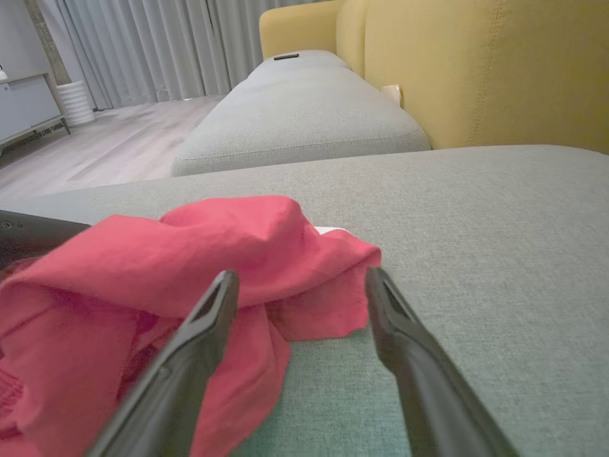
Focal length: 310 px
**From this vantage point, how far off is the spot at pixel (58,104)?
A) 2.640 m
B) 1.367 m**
A

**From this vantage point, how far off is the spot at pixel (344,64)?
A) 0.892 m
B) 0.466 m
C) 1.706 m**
C

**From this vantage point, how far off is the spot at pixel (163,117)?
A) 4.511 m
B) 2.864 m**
B

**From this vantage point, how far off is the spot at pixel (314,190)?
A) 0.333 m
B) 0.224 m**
A

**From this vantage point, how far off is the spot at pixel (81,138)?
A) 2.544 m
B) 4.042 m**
A

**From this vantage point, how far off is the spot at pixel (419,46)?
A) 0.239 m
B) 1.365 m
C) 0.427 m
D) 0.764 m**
D

